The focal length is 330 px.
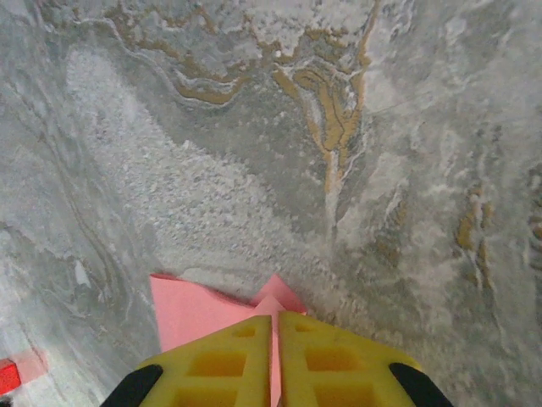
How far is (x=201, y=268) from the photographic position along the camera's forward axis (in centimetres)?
12.6

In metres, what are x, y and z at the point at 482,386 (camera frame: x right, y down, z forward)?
(0.044, 0.039, 0.069)

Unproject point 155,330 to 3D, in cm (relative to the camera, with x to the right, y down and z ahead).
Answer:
(-5.6, 6.1, 15.8)

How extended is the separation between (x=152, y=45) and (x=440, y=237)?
11.5 centimetres

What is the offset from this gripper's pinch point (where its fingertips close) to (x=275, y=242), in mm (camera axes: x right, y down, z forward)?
(0, -24, 6)

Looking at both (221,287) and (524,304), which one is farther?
(221,287)

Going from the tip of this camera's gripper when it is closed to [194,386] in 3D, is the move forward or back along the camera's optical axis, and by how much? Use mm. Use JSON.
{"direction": "back", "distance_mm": 35}

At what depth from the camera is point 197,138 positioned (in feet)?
0.37

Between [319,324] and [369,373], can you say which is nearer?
[369,373]

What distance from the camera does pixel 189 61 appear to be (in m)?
0.11

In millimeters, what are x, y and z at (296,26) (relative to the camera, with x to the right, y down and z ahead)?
(6, -44, 82)

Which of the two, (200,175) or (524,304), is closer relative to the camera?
(524,304)

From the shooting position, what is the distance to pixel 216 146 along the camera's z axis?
0.354ft

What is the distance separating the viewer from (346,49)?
0.246ft

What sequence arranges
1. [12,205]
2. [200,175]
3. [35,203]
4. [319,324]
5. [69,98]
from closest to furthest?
1. [319,324]
2. [200,175]
3. [69,98]
4. [35,203]
5. [12,205]

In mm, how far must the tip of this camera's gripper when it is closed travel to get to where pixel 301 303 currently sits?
11

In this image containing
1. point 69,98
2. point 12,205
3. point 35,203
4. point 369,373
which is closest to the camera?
point 369,373

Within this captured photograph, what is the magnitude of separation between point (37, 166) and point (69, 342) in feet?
0.44

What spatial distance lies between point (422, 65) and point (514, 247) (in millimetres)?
39

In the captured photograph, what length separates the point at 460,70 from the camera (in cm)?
6.2

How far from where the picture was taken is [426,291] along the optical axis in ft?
0.24

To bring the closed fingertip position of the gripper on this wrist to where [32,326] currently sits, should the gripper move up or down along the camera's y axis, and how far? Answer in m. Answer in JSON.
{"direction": "down", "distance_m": 0.084}

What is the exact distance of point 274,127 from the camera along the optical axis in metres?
0.09

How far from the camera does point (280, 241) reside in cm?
9.8

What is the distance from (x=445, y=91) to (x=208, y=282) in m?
0.10

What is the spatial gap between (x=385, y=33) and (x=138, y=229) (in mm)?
128

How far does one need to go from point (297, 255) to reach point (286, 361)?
3.4 centimetres
